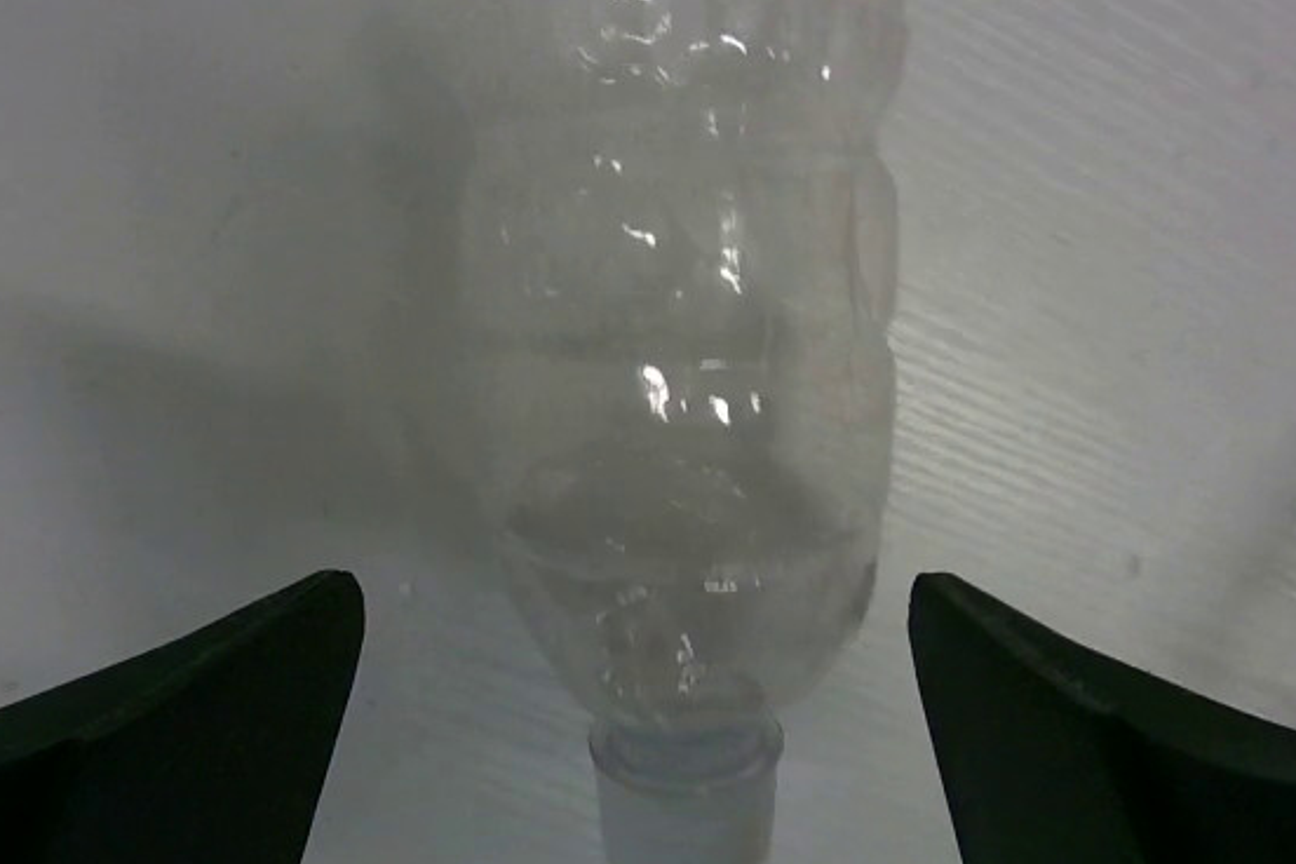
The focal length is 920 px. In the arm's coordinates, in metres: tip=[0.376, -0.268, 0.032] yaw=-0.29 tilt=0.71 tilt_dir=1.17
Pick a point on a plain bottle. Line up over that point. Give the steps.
Plain bottle: at (686, 386)
Going straight down, the gripper lands at: (624, 551)
Gap right in the image: about 0.012 m
Gap up in the image: about 0.031 m
Image right, in the arm's axes = (cos(yaw), sin(yaw)) = (cos(-0.29), sin(-0.29)) = (0.958, -0.286)
Image up, in the arm's axes = (-sin(yaw), cos(yaw)) = (0.286, 0.958)
Move = gap right * image right + gap up * image up = 0.012 * (0.958, -0.286) + 0.031 * (0.286, 0.958) = (0.020, 0.026) m
Goal = tip + move = (0.376, -0.268) + (0.020, 0.026) = (0.396, -0.242) m
Distance to move = sqrt(0.020^2 + 0.026^2) = 0.033 m
Lined up already (within 0.02 m)? 0.033 >= 0.02, so no
